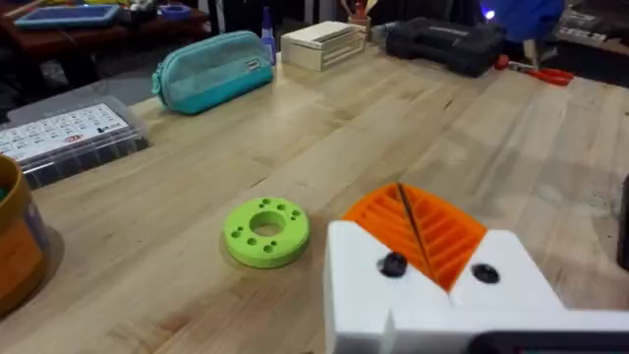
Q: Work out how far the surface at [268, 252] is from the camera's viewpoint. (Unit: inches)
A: About 14.0 in
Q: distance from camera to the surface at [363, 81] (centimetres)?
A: About 74.5 cm
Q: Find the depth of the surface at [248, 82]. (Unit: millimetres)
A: About 674 mm
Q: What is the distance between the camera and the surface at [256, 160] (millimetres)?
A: About 505 mm
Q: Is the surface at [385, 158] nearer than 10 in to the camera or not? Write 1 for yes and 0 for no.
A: 0
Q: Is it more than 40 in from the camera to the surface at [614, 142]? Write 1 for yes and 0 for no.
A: 0
